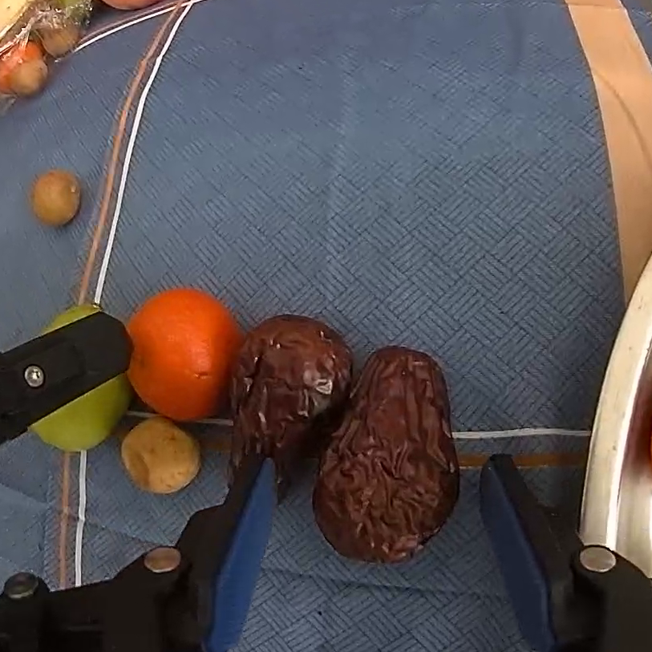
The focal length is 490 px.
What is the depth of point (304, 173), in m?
0.16
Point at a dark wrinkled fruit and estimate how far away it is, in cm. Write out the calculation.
Position in the image: (386, 489)
Edges: (335, 432), (458, 489)
Apparent size = √((458 − 335)² + (489 − 432)²) = 136 px
Actual size ≈ 3.3 cm
Depth = focal length × actual size / apparent size = 490 × 3.3 / 136 = 11.9 cm
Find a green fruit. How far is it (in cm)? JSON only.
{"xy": [84, 420], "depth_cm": 13.7}
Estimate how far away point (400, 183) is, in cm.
15.3
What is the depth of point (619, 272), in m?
0.13
